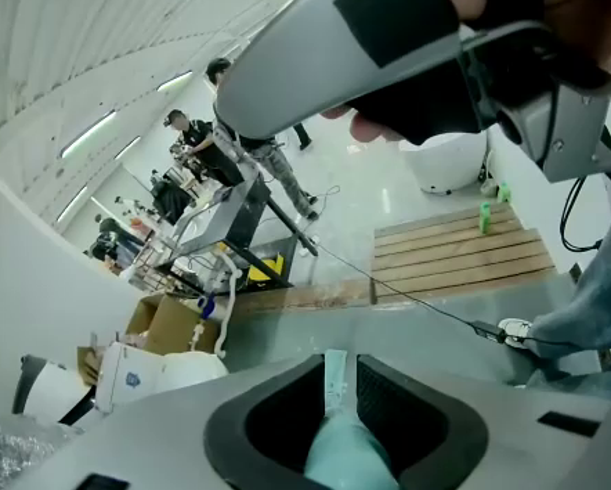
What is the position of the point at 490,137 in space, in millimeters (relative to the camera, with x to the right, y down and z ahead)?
(1380, -867, 1147)

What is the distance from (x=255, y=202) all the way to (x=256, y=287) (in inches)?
24.55

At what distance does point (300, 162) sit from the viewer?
3.554 meters

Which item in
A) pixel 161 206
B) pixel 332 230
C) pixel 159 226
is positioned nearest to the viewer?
pixel 332 230

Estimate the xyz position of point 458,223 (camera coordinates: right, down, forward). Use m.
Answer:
(1.070, -0.165, 1.241)

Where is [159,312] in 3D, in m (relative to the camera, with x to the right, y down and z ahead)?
(-0.992, 0.432, 1.270)

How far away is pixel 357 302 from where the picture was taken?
1.119 metres

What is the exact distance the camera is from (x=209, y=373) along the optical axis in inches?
31.44

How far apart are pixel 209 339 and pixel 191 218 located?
0.994 meters

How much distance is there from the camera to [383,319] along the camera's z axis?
38.73 inches

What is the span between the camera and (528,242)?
0.830 m

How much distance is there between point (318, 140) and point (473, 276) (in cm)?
370.4

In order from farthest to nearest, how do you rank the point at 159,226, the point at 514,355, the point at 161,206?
the point at 159,226
the point at 161,206
the point at 514,355

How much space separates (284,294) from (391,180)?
1.592 meters

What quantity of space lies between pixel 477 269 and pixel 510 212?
62.1 centimetres

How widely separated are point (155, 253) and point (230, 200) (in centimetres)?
238.7

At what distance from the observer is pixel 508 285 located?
0.762m

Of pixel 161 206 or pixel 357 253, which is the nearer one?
pixel 357 253

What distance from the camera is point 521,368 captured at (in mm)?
482

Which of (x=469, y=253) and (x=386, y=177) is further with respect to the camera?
(x=386, y=177)

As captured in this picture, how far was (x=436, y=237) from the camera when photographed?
1257mm

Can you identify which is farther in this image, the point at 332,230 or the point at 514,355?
the point at 332,230

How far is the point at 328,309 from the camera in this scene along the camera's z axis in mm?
1195
